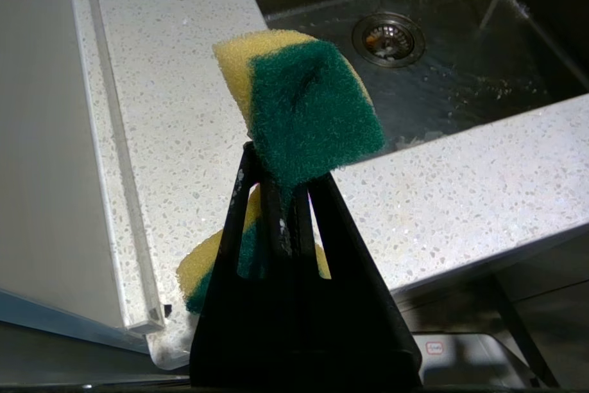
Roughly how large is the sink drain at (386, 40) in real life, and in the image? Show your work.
Physical size ~ 12.1 cm
Opposite edges: (352, 40), (424, 40)
Size in the image = 424 - 352 = 72 px
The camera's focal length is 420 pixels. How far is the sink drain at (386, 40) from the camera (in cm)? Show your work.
Depth = focal length * physical size / size in the image = 420 * 12.1 / 72 = 70.6 cm
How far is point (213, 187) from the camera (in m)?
0.340
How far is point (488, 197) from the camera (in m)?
0.316
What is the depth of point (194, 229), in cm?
32.5
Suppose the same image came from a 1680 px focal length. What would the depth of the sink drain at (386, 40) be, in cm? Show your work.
Depth = focal length * physical size / size in the image = 1680 * 12.1 / 72 = 282.3 cm
